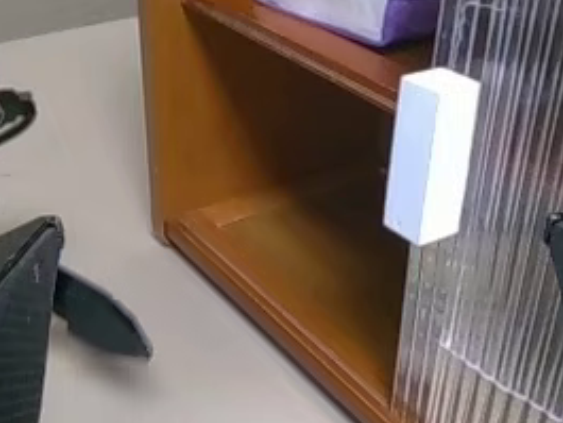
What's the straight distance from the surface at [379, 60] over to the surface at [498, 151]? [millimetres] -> 81
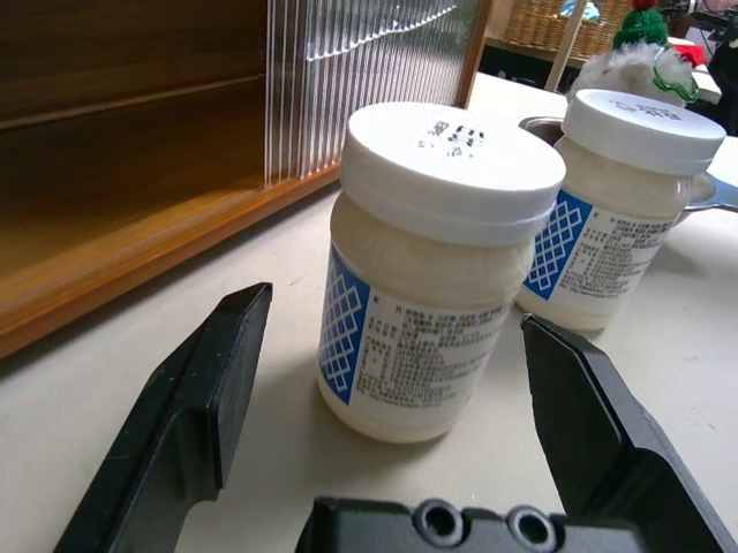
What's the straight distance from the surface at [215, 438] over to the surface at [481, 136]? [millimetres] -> 102
